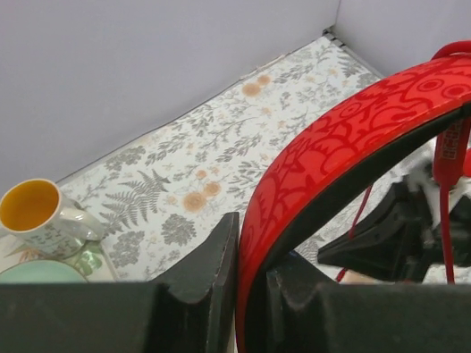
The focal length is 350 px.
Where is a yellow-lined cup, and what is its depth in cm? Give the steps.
Pixel: (36, 213)
Endpoints: (10, 189), (80, 249)
Size in the image = √((80 − 10)² + (249 − 189)²) = 92 px
Real size ≈ 13.9 cm
Depth = focal length × real size / size in the image = 350 × 13.9 / 92 = 52.9 cm
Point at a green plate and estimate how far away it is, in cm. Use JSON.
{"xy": [39, 271], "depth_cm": 54.7}
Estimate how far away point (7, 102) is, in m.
0.510
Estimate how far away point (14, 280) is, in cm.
54.0
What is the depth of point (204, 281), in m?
0.079
